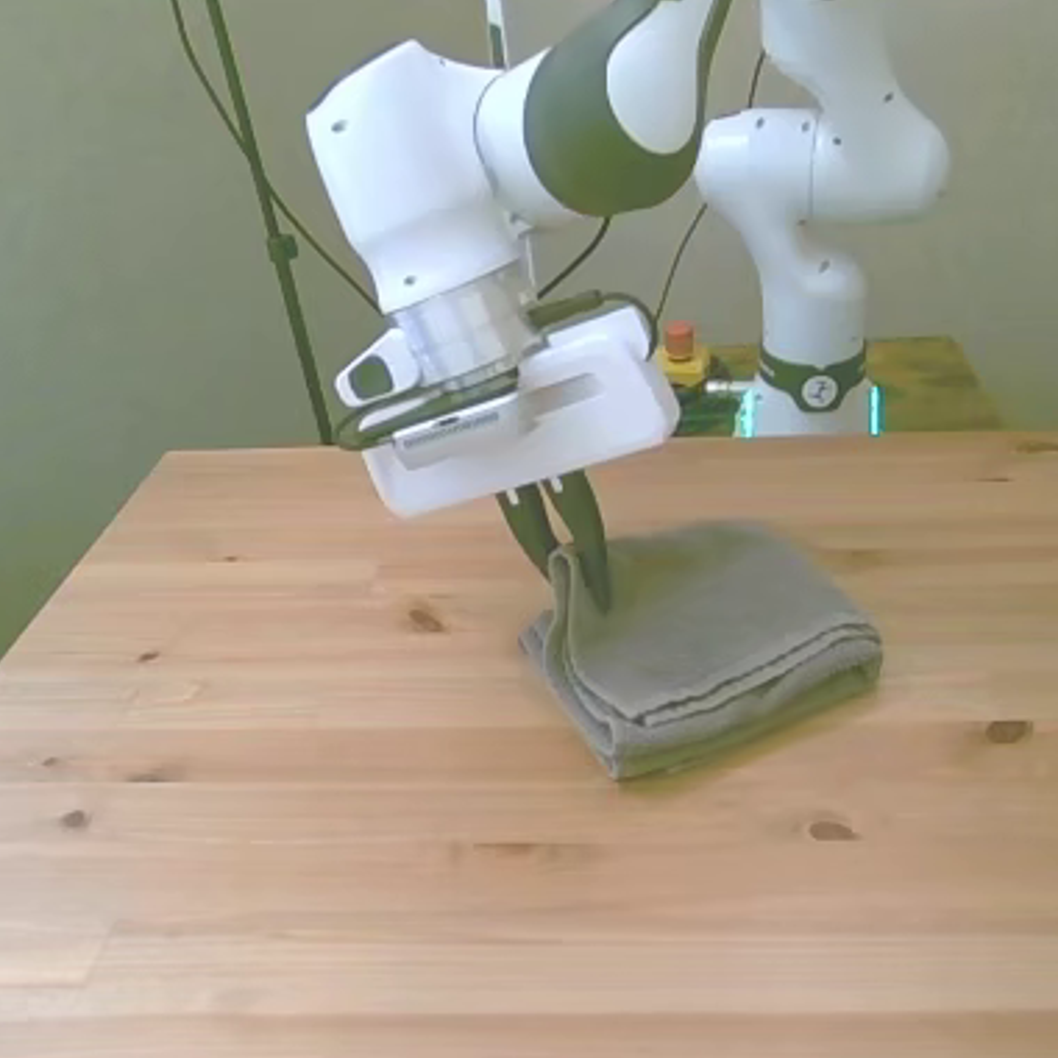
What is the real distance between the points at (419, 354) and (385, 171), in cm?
10.1
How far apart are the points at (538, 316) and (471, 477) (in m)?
0.111
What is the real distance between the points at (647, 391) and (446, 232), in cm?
14.1
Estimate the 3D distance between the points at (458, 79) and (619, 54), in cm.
11.3
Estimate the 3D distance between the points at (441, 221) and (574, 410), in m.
0.129
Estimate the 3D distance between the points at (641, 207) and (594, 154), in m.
0.045
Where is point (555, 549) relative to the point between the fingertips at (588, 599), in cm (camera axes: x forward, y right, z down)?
-0.6, -2.1, -3.3
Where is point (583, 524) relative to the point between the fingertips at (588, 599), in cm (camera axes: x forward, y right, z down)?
-3.7, -0.1, -4.9
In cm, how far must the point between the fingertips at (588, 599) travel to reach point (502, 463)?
11.2
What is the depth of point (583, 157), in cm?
57.1
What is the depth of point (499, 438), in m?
0.665
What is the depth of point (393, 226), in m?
0.596
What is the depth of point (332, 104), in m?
0.581
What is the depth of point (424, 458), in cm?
68.5
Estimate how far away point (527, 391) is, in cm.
65.0
